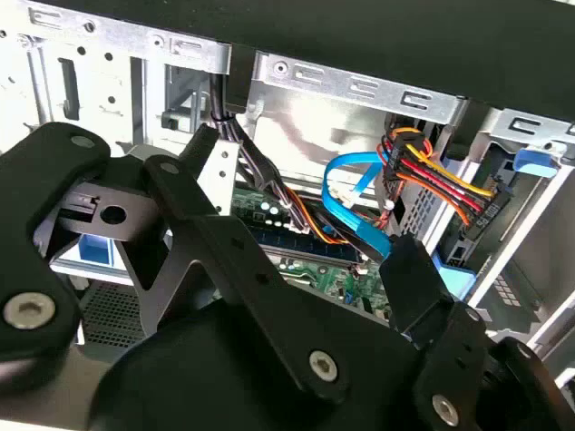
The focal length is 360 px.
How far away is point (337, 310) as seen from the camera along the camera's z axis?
8.9 cm

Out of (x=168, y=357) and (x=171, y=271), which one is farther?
(x=171, y=271)

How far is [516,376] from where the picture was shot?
0.101m

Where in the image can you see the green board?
[345,283]

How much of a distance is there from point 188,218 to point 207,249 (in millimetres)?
12

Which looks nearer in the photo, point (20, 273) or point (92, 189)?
point (20, 273)

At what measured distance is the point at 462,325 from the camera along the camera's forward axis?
10.3 cm

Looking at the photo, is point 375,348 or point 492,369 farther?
point 492,369

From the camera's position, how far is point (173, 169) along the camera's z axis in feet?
0.336

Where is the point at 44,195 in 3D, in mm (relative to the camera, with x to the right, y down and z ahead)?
(-51, -4, 74)

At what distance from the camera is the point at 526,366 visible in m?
0.103

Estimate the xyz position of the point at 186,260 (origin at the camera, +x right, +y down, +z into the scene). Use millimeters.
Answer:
(-25, 11, 87)

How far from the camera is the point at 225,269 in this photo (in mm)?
77

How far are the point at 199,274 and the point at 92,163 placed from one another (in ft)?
0.127

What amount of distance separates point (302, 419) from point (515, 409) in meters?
0.071

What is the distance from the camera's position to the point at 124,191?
92 mm

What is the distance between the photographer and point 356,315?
3.56 inches

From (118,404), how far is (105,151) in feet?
0.215
